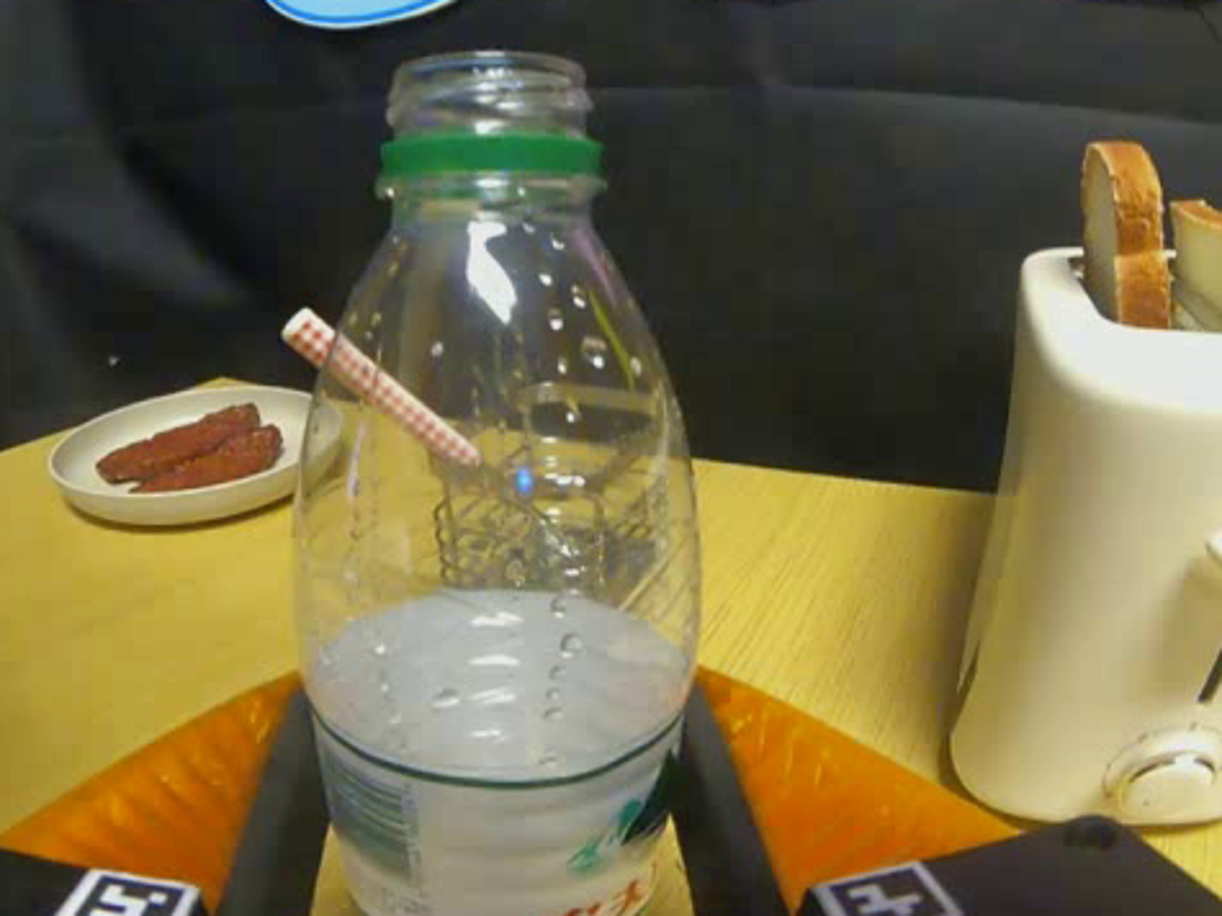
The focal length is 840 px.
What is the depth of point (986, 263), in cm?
43.1
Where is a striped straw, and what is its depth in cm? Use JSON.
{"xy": [420, 418], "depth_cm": 9.7}
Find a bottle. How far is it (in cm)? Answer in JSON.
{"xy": [500, 577], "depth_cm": 9.4}
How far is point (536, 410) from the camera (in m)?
0.10
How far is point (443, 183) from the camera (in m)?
0.10
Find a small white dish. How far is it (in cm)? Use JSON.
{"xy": [135, 508], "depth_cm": 45.0}
